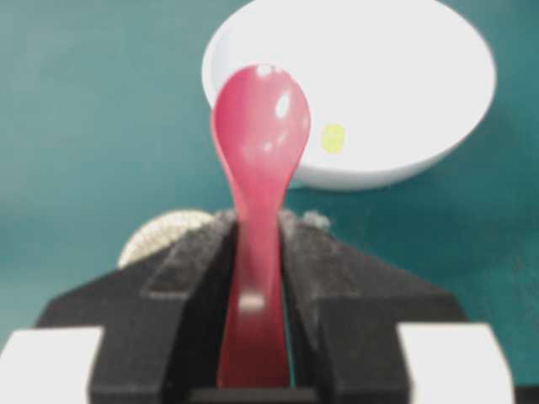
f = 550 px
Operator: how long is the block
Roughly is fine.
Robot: 2 centimetres
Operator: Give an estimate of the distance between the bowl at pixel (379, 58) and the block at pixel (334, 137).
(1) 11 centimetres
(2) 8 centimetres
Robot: 2
